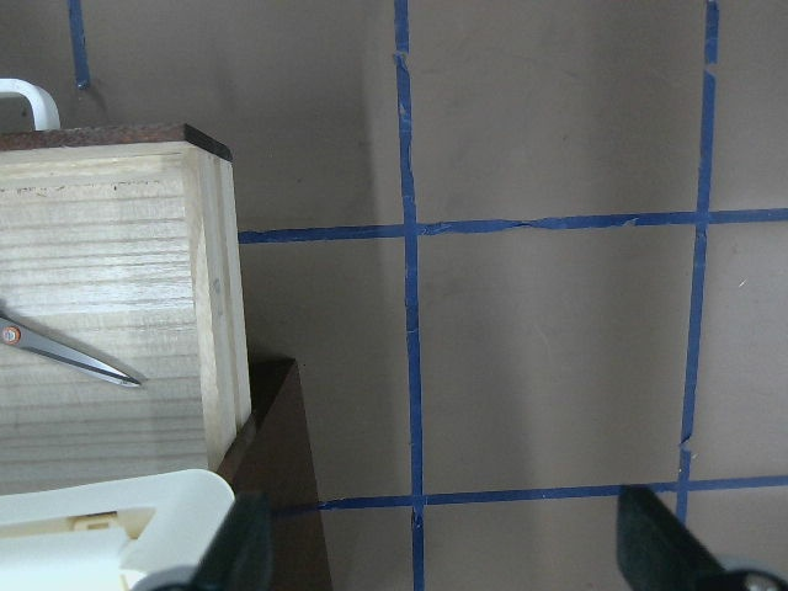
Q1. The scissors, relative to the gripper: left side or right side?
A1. left

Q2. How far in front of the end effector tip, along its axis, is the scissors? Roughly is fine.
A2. about 186 millimeters

